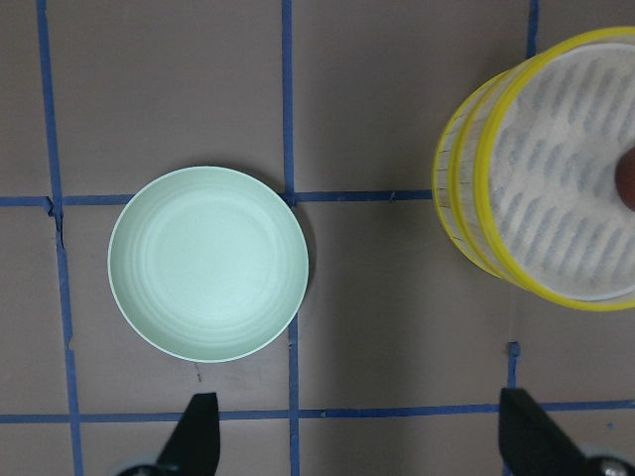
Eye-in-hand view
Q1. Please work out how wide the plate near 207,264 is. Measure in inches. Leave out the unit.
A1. 8.0

